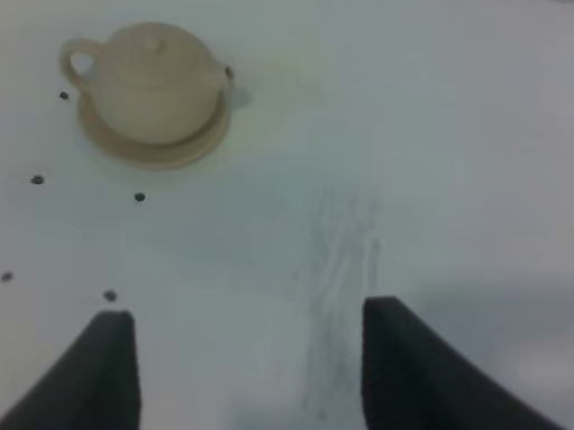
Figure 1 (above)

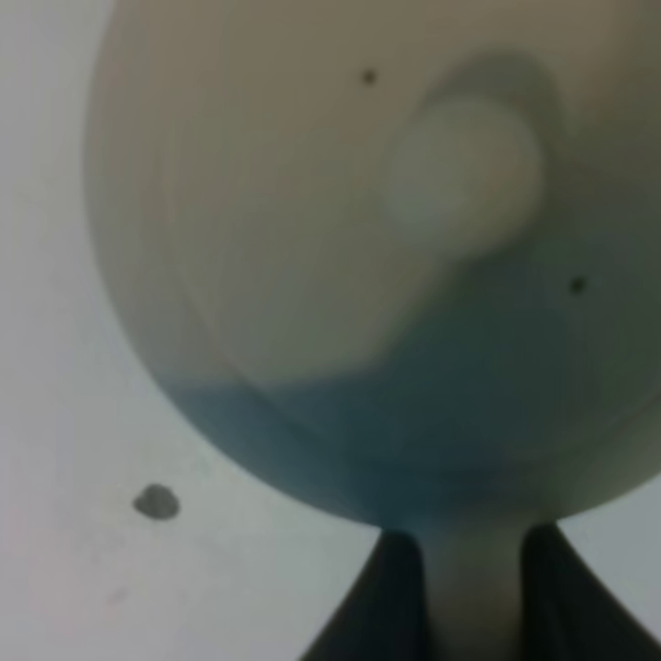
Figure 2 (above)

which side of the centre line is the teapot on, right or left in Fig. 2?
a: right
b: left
a
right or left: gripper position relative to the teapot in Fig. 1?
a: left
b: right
b
